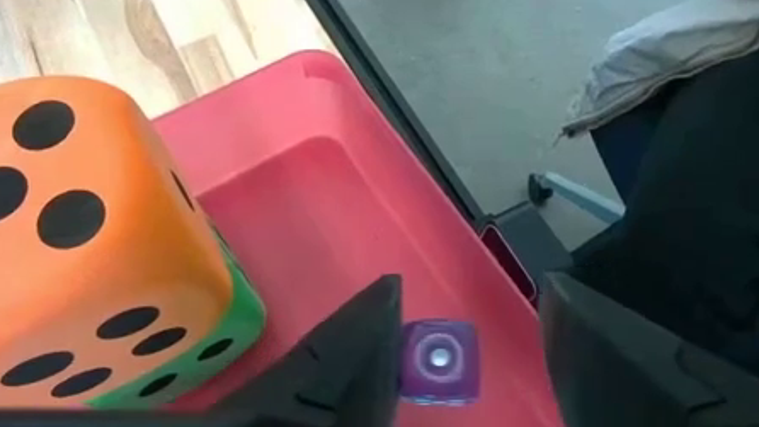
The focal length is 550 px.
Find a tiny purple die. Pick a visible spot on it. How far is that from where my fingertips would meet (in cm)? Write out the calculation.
Where the fingertips would meet: at (476, 293), depth ≈ 11.0 cm
Tiny purple die: at (441, 354), depth ≈ 9.5 cm
Forward = object depth − fingertip depth = 9.5 − 11.0 = -1.5 cm
Right of the fingertips ≈ -0.7 cm
Down from the fingertips ≈ 0.8 cm
Total distance = √(forward² + right² + down²) = √((-1.5)² + (-0.7)² + 0.8²) = 1.8 cm
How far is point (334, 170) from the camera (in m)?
0.335
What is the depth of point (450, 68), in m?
1.377
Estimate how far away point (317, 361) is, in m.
0.069
